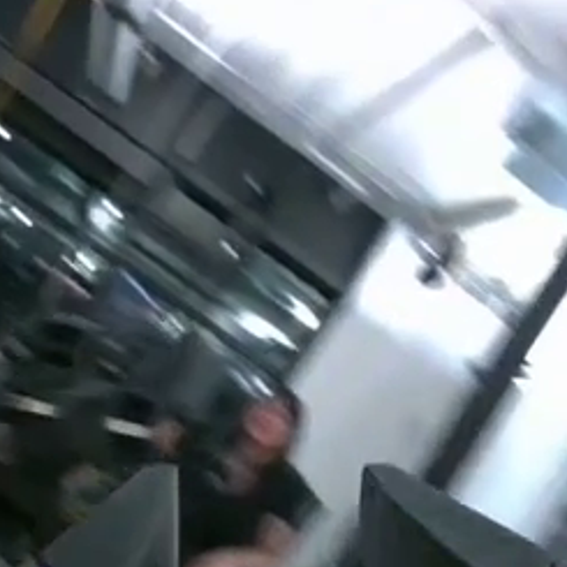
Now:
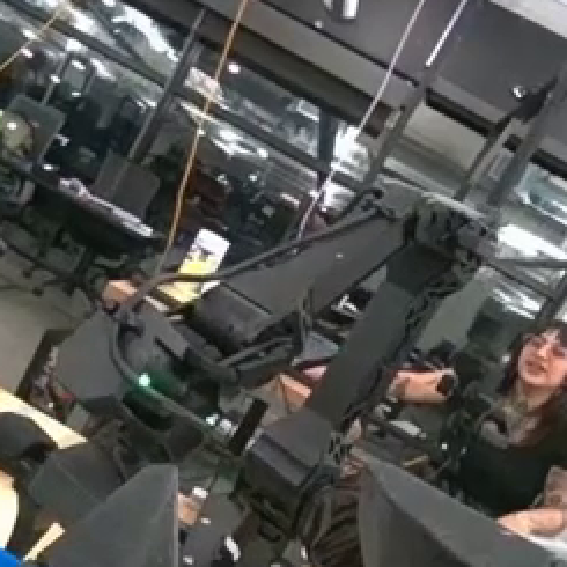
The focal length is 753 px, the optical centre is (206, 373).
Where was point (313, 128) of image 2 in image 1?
[71, 196]
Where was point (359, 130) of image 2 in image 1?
[115, 204]
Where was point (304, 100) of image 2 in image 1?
[65, 167]
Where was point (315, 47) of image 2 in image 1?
[81, 120]
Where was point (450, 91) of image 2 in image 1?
[199, 180]
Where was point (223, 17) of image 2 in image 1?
out of view
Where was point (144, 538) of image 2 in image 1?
on the gripper
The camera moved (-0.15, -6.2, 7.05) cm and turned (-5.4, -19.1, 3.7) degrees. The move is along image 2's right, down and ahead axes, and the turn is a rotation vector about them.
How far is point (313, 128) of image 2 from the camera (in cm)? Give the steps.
Match in image 1: (71, 196)
Lens distortion: small
Corrected for the turn = (71, 196) rotated by (5.4, 19.1, -3.7) degrees = (310, 121)
Parallax in y = 121 − 128 = -7 px, too small to triangulate
Estimated depth ≈ 385.6 cm
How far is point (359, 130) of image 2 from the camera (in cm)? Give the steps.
Match in image 1: (115, 204)
Lens distortion: small
Corrected for the turn = (115, 204) rotated by (5.4, 19.1, -3.7) degrees = (356, 122)
Parallax in y = 122 − 130 = -8 px, too small to triangulate
Estimated depth ≈ 381.5 cm
